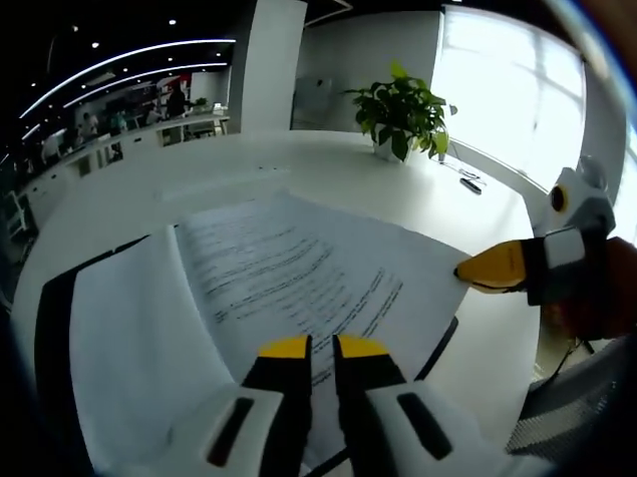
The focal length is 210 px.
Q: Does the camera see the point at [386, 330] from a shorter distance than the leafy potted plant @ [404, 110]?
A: yes
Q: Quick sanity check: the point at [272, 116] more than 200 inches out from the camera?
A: no
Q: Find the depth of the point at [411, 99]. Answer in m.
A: 0.548 metres
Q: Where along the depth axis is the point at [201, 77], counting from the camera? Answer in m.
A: 3.903 metres
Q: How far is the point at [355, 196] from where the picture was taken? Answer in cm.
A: 38.8 centimetres
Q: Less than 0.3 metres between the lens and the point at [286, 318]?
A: yes
